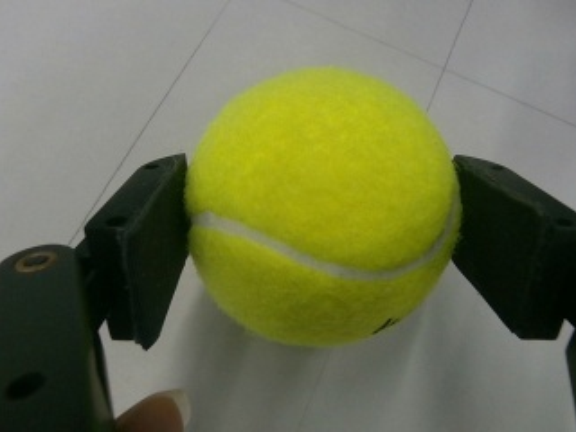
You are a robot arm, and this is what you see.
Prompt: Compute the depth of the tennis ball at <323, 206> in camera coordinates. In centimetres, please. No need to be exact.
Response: I'd say 7 cm.

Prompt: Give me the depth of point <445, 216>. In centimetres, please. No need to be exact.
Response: Estimated at 8 cm.

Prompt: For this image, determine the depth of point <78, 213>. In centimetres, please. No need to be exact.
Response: The depth is 13 cm.

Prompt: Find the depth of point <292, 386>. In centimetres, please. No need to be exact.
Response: 12 cm from the camera.

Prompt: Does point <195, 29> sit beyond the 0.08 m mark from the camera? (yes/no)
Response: yes

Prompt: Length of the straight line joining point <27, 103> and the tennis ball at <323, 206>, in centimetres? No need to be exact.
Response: Approximately 13 cm.

